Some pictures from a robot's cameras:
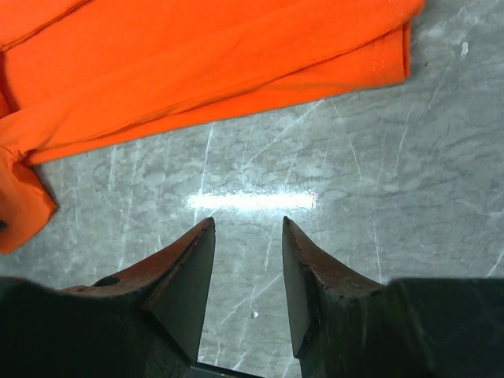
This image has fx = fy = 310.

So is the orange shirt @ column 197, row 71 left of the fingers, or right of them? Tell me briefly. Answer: Looks like left.
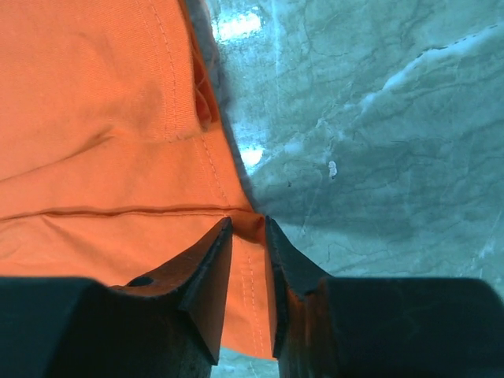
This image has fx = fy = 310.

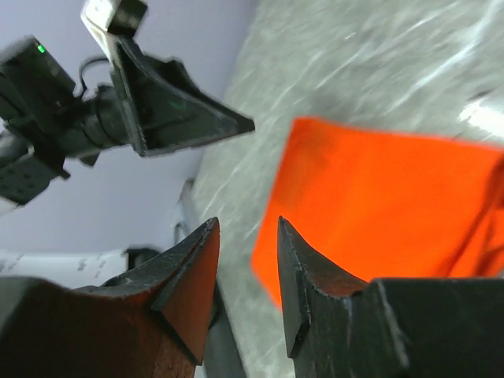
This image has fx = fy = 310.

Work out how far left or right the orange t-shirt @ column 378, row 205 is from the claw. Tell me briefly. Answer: Something like 10.3 cm right.
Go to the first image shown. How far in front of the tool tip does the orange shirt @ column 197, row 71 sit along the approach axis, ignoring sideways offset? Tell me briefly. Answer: Looks like 14.8 cm.
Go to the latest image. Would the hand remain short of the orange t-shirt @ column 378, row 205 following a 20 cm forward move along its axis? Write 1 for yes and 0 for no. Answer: 0
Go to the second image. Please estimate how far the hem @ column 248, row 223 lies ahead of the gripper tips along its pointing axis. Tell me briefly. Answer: Close to 0.5 cm.
